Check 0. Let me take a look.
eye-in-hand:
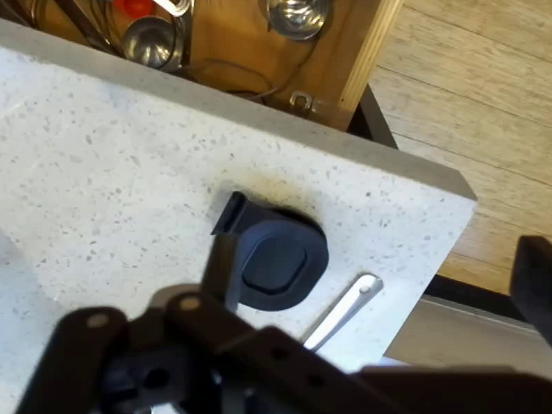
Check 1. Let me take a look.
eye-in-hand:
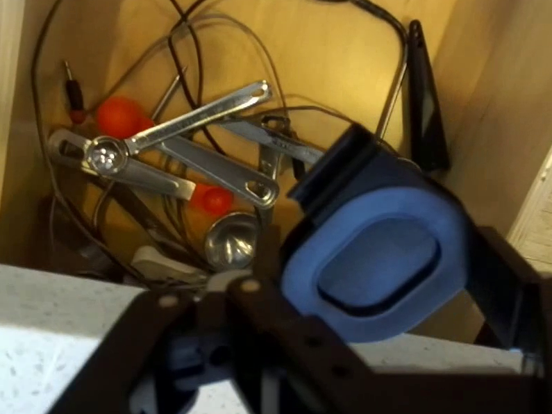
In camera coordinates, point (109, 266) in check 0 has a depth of 29.4 centimeters.
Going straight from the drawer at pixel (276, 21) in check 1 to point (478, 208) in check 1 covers 16.0 centimeters.
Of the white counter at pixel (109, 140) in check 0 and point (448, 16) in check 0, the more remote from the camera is point (448, 16) in check 0.
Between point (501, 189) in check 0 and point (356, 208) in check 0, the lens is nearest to point (356, 208) in check 0.
